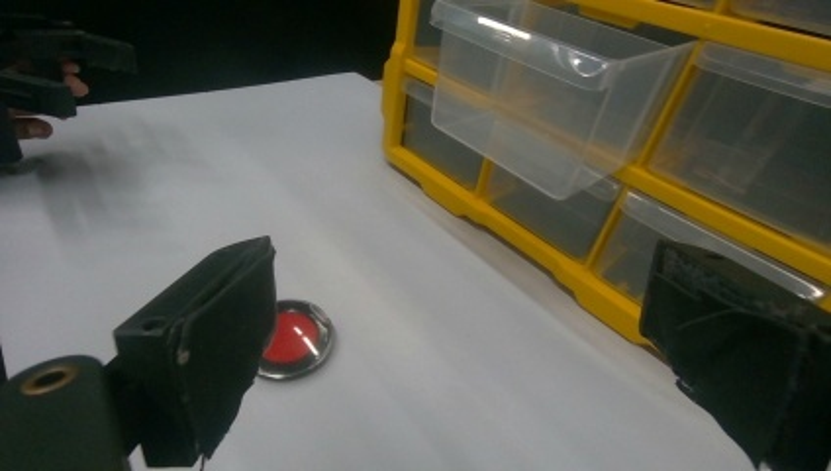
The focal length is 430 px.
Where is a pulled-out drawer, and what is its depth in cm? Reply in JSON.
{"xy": [547, 97], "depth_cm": 22.7}
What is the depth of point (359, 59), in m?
0.76
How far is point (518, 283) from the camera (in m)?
0.36
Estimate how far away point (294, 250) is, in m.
0.36
